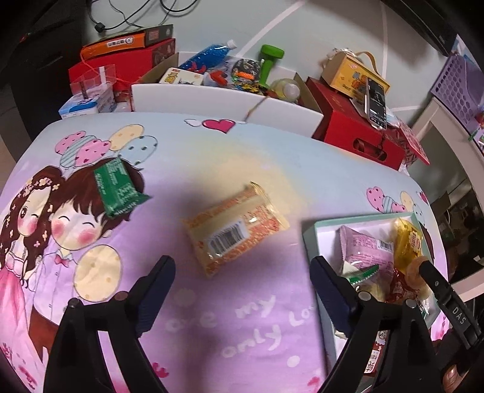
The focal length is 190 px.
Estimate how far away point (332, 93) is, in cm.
43.9
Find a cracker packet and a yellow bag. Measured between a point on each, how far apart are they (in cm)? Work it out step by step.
Cracker packet: at (232, 227), depth ≈ 17.4 cm
Yellow bag: at (343, 73), depth ≈ 38.5 cm
Gap in the image plane ≈ 53.0 cm
Depth gap = 38.5 - 17.4 = 21.1 cm
Total distance = sqrt(gap in the image plane^2 + depth gap^2) = sqrt(53.0^2 + 21.1^2) = 57.0 cm
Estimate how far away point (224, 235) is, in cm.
17.1
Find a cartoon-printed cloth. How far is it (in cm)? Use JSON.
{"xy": [241, 330], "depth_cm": 15.2}
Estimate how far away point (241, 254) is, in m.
0.194
